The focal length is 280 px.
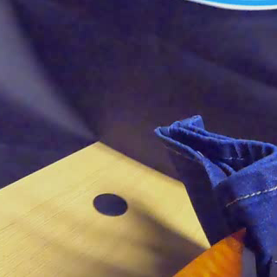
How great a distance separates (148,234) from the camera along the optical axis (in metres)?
0.380

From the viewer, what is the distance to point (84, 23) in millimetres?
371

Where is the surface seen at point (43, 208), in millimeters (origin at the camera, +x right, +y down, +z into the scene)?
(-151, 114, 387)

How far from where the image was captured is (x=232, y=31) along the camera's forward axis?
255 millimetres

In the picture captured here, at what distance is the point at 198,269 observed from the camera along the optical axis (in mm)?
102

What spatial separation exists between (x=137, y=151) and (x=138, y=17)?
0.261m

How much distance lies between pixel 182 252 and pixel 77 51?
1.179 ft

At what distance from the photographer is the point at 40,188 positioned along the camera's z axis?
16.64 inches

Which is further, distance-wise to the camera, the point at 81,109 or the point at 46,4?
the point at 81,109

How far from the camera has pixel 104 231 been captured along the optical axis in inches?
14.71

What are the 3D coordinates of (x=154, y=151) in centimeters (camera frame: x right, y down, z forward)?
(2.6, 2.3, 46.5)

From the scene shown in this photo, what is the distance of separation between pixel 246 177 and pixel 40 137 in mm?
520

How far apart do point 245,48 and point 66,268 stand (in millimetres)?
362

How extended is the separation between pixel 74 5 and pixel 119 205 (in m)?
0.336

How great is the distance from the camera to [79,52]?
41.0 cm

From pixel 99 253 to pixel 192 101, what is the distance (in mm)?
256

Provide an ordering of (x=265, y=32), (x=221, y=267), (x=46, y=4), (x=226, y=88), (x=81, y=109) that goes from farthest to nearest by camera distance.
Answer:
(x=81, y=109) → (x=46, y=4) → (x=226, y=88) → (x=265, y=32) → (x=221, y=267)

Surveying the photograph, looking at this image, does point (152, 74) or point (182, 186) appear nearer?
point (152, 74)

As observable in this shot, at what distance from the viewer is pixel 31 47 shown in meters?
0.468

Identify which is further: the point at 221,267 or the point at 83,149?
the point at 83,149

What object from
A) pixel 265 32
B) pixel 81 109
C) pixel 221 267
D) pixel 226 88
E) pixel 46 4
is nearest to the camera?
pixel 221 267

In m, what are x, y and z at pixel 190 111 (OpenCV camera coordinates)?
(0.068, -0.039, 0.357)

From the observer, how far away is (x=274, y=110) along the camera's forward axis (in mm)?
284
